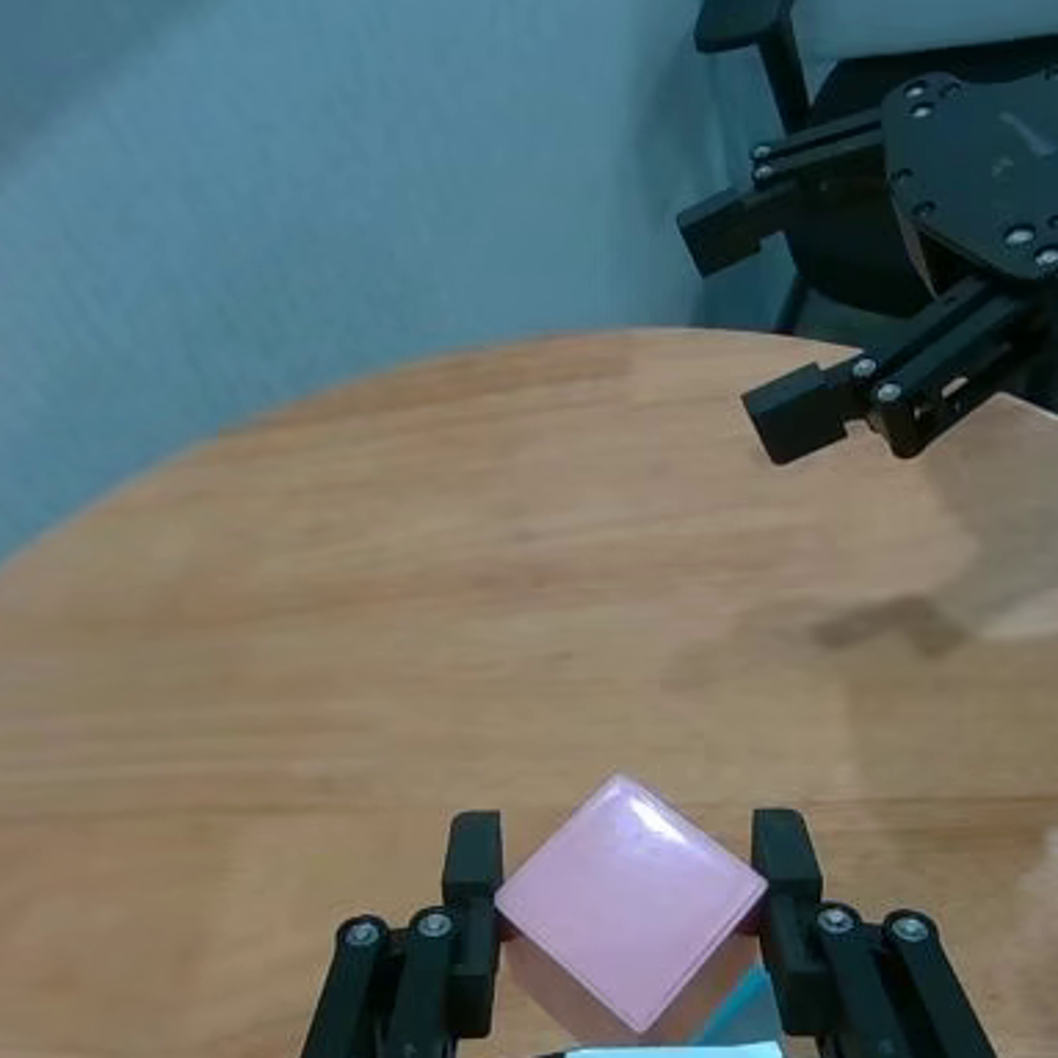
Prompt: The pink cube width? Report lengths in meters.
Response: Best guess: 0.034 metres.

